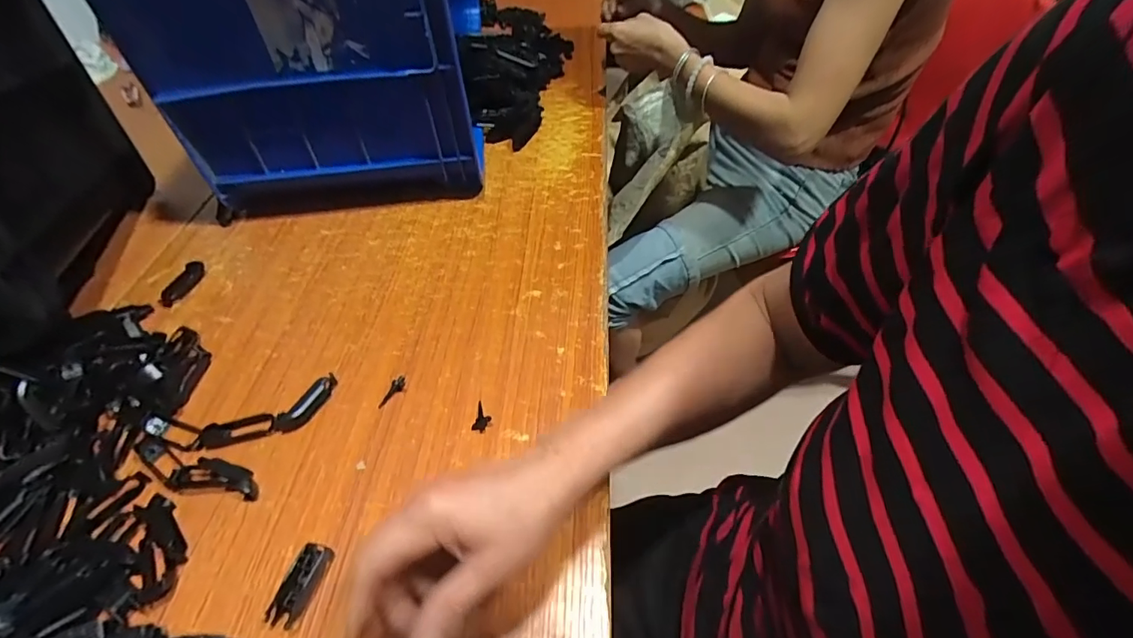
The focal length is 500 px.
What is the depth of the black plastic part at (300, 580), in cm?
32.7
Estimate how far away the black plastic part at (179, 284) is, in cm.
52.8
